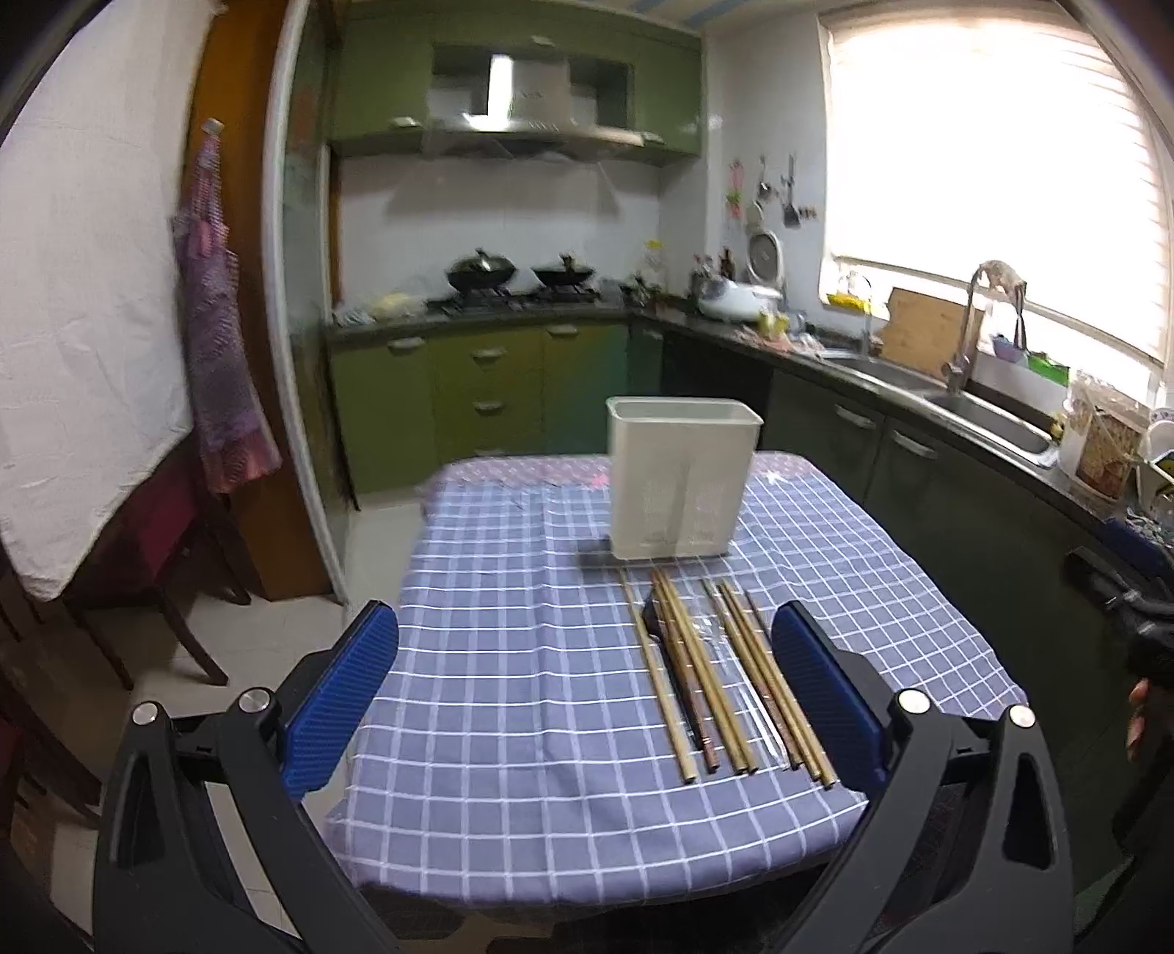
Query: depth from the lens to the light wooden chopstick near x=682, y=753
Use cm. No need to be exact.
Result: 27
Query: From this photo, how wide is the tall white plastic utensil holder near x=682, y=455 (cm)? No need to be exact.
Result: 14
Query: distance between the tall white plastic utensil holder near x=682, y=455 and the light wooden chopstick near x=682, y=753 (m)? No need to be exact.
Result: 0.26
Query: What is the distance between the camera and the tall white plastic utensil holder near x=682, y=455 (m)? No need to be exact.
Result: 0.42
